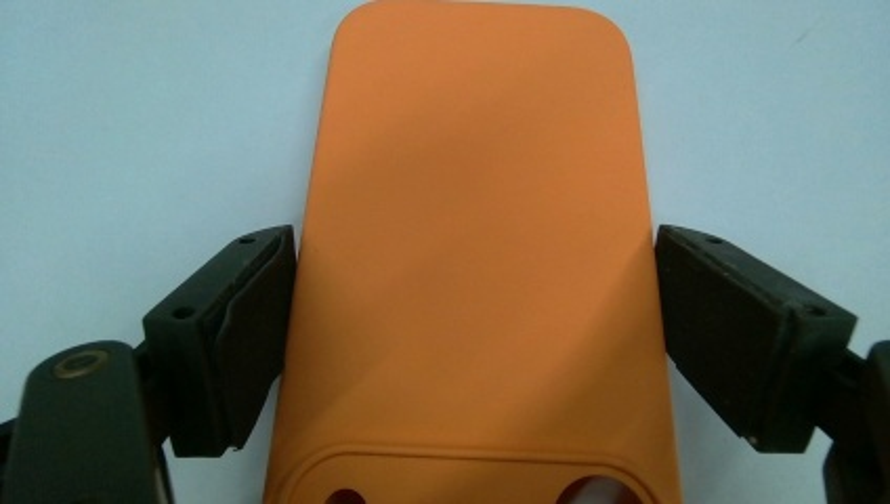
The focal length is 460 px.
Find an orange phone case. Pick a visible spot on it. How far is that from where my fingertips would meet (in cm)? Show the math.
Where the fingertips would meet: pixel (485, 260), depth ≈ 11.2 cm
Orange phone case: pixel (473, 383), depth ≈ 8.0 cm
Ahead = object depth − fingertip depth = 8.0 − 11.2 = -3.2 cm
Right of the fingertips ≈ -0.5 cm
Down from the fingertips ≈ 2.1 cm
Total distance = √(ahead² + right² + down²) = √((-3.2)² + (-0.5)² + 2.1²) = 3.9 cm
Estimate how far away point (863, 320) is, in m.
0.11
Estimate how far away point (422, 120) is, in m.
0.10
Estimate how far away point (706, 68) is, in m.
0.13
